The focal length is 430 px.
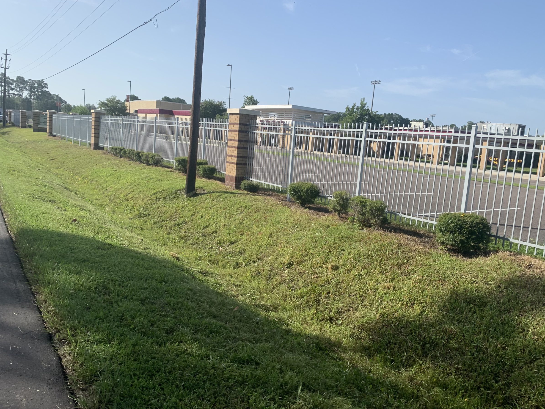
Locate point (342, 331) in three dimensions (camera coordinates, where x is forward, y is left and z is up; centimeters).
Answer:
(520, -85, -153)

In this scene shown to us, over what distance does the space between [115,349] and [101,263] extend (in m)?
2.37

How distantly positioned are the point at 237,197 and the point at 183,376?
24.0 feet

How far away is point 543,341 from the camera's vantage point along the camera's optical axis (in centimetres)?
418

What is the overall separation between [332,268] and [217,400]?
11.7 feet

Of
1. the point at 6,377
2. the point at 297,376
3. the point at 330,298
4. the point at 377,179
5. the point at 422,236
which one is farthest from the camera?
the point at 377,179

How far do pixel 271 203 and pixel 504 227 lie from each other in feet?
15.6

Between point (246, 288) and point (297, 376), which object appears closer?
point (297, 376)

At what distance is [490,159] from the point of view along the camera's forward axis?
667 cm

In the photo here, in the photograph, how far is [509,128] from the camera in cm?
622

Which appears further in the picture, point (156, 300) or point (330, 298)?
point (330, 298)

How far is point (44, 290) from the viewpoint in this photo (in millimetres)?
4669

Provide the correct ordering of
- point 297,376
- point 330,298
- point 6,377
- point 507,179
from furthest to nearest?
1. point 507,179
2. point 330,298
3. point 297,376
4. point 6,377

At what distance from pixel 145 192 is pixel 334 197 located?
6147mm

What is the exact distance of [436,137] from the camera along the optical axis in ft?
25.2

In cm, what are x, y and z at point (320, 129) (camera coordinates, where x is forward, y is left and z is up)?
(954, -107, 166)

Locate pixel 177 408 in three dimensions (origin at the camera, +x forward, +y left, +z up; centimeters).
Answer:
(299, 66, -141)

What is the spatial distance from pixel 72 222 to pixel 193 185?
141 inches

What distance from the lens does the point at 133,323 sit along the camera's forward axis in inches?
161

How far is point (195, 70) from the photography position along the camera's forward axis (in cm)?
1087

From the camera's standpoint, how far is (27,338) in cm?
374

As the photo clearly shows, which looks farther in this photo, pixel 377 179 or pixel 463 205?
pixel 377 179

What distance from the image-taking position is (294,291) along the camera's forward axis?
6.28 m
